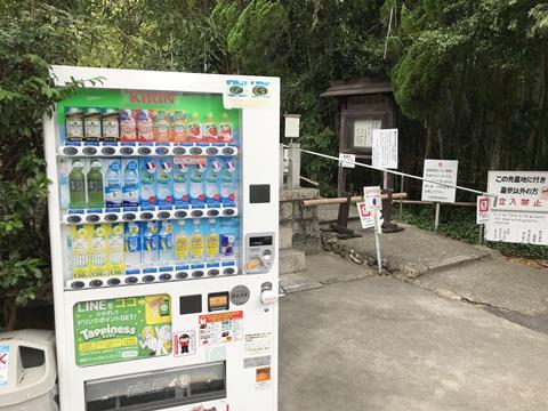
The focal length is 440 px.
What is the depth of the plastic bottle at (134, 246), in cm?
228.4
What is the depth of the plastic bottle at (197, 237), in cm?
238.9
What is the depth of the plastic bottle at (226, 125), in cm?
235.4
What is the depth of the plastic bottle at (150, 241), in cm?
230.9
